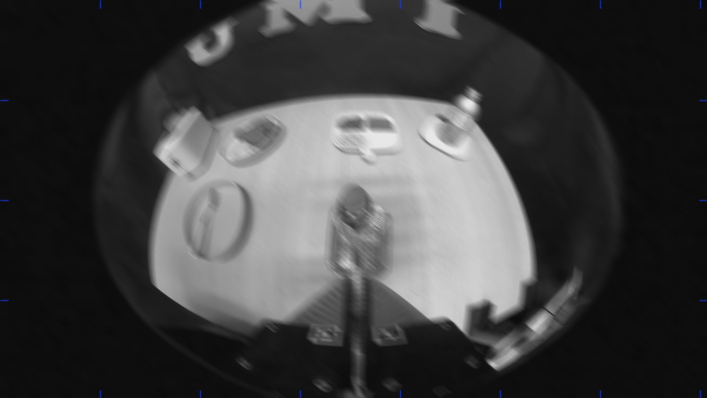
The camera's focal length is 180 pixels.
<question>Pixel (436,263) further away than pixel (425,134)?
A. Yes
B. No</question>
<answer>B</answer>
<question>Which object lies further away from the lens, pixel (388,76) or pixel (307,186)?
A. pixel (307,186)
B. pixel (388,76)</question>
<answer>B</answer>
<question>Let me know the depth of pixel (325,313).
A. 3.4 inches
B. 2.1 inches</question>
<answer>A</answer>
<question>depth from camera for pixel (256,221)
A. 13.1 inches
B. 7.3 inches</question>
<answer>A</answer>
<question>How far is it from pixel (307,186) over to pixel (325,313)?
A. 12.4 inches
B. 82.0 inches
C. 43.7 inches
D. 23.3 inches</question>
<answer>A</answer>
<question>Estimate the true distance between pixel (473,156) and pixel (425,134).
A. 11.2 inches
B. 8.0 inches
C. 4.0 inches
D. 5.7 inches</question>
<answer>D</answer>
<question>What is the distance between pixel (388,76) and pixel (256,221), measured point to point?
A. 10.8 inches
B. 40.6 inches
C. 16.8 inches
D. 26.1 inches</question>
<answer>D</answer>
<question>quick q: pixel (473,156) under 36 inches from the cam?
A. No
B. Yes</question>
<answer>B</answer>
